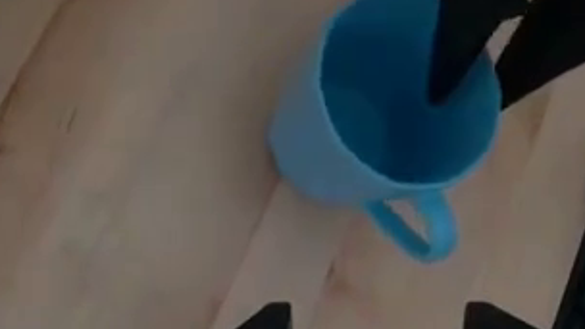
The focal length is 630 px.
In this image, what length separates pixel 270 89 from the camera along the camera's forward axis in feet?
1.148

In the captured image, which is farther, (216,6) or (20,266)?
(216,6)

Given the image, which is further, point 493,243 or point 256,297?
point 493,243

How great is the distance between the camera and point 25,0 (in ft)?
1.057

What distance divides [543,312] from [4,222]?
0.312 meters

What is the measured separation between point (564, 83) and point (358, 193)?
21.5cm

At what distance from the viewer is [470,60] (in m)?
0.261

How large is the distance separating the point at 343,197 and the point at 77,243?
0.432 feet

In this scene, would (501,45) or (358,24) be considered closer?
(358,24)

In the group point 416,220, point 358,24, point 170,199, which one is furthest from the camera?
point 416,220

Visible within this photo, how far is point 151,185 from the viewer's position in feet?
1.062

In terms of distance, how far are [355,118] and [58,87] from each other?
153 millimetres

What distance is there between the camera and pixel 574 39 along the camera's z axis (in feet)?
0.830

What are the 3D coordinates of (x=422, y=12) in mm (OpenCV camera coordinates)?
(56, -65, 272)

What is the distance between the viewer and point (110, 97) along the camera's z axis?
0.326 meters

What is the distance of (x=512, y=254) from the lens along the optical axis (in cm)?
37.8

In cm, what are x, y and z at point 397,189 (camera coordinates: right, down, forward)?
(4.2, 1.0, 24.8)

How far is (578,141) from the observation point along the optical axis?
407 millimetres

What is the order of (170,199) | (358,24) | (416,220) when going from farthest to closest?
(416,220), (170,199), (358,24)

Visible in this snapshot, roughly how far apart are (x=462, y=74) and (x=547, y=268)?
180 mm

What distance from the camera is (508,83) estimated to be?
28.3cm

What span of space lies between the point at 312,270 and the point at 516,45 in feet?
0.509

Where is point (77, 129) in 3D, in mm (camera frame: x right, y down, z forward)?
(-106, -16, 319)
